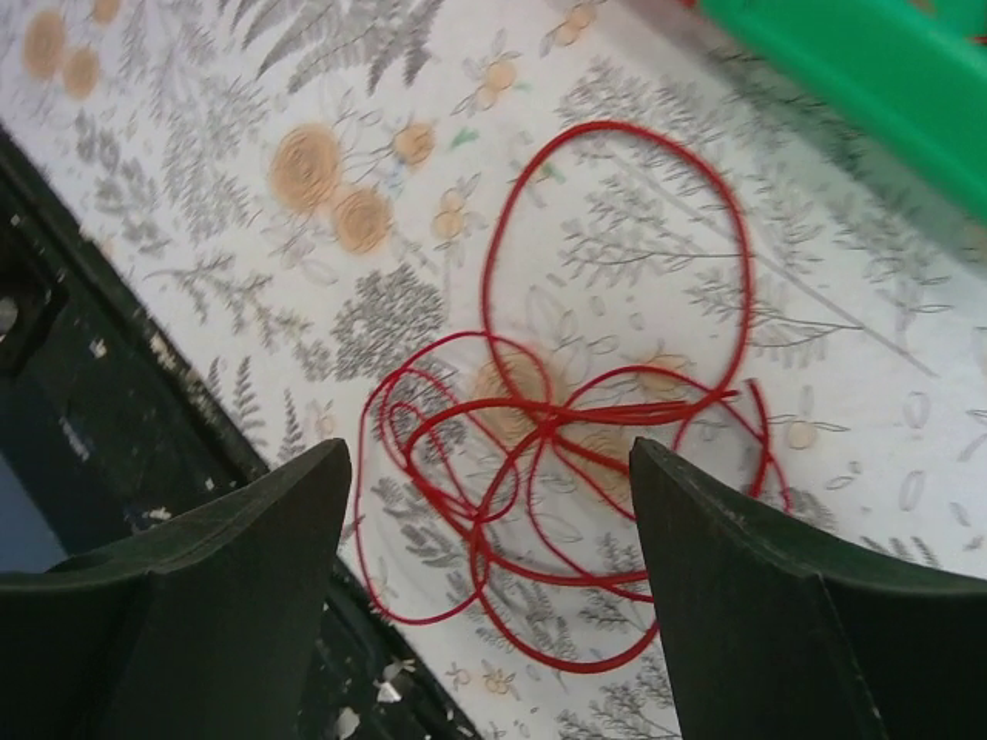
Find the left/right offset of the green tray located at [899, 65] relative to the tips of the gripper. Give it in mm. 103 millimeters to the right
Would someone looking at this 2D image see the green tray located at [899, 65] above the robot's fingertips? Yes
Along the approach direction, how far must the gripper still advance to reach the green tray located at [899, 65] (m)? Approx. 0.076 meters
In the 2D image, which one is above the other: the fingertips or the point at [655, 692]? The fingertips
